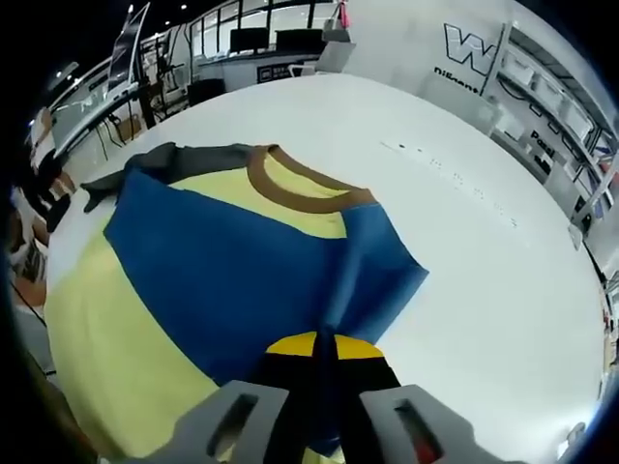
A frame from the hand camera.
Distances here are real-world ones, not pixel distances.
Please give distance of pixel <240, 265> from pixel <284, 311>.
46 mm

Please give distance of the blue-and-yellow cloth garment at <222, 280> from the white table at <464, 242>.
231 mm

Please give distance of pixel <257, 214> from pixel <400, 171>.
183 mm

